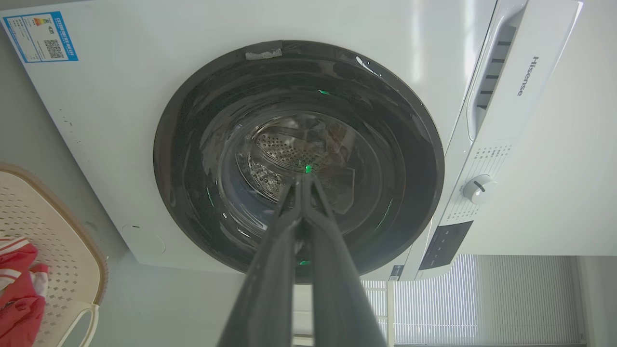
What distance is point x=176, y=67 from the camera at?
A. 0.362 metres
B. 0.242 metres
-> A
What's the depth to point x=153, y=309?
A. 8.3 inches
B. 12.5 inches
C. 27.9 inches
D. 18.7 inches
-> C
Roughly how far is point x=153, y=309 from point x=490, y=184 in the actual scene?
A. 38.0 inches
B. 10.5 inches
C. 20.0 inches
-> A
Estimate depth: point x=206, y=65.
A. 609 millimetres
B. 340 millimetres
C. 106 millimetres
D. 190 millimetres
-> B
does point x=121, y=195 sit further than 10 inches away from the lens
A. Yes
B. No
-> A
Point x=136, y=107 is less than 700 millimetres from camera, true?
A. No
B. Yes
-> B
